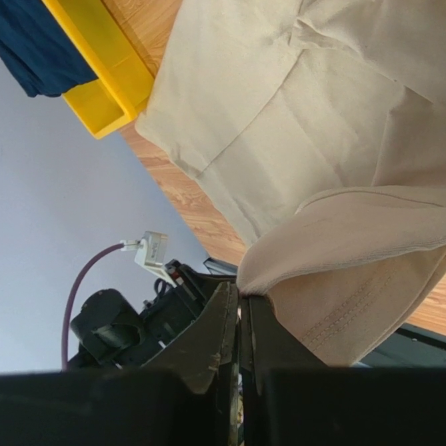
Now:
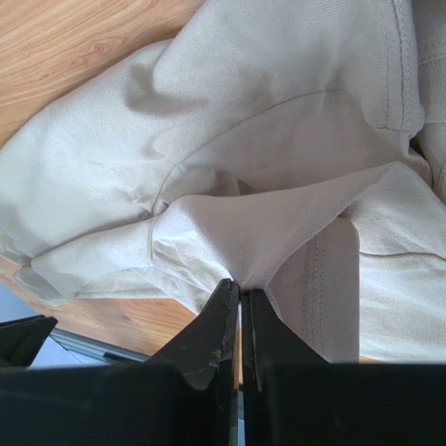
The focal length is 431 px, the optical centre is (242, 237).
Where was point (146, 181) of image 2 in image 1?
[281, 23]
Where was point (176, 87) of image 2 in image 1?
out of view
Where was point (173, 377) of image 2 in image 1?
on the gripper
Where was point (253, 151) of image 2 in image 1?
out of view
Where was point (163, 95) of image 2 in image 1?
out of view
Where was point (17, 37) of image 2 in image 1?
out of view
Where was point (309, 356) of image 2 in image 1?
on the gripper
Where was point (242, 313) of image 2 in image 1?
on the gripper
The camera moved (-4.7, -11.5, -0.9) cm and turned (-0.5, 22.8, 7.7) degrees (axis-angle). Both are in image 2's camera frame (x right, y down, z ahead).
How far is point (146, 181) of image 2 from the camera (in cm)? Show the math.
In image 1: (281, 23)
Lens distortion: small
With the camera's turn undone = (281, 23) rotated by (0.5, -22.8, -7.7) degrees = (73, 14)
Parallax in y = 14 - 181 = -167 px
Pixels from centre = 14 - 237 = -223 px
Depth = (focal length · move down - pixels from centre · move ahead) / parallax = (431 · (-11.5) - (-223) · (-0.9)) / (-167) = (-4956.5 - 200.7) / (-167) = -5157.2 / (-167) = 30.9 cm
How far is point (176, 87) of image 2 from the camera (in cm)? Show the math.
In image 1: out of view, so can't triangulate
Depth by eye ≈ 22.1 cm
